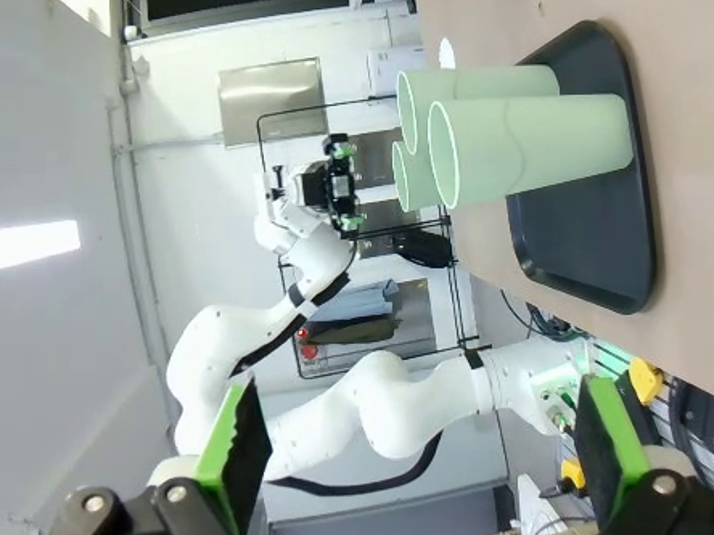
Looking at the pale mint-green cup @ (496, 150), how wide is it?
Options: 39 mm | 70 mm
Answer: 70 mm
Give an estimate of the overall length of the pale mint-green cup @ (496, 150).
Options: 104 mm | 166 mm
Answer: 166 mm
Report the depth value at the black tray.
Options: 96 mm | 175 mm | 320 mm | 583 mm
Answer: 583 mm
